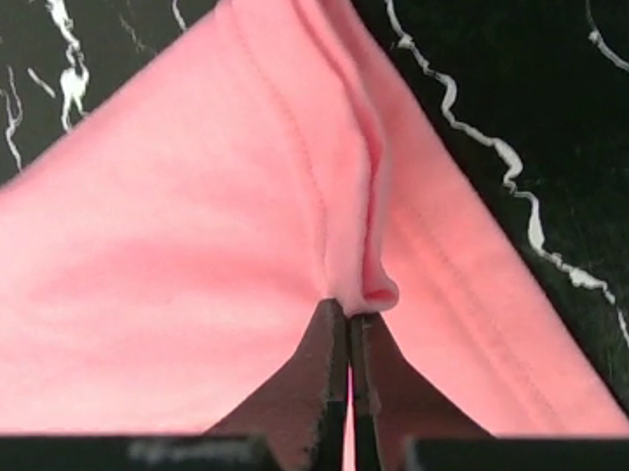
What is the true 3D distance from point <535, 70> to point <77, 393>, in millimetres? 187
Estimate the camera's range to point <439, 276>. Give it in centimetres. 18.2
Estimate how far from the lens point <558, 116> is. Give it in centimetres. 16.0
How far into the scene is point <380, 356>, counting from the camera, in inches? 4.3
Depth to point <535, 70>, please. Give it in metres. 0.158
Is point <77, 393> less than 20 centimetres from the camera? nope
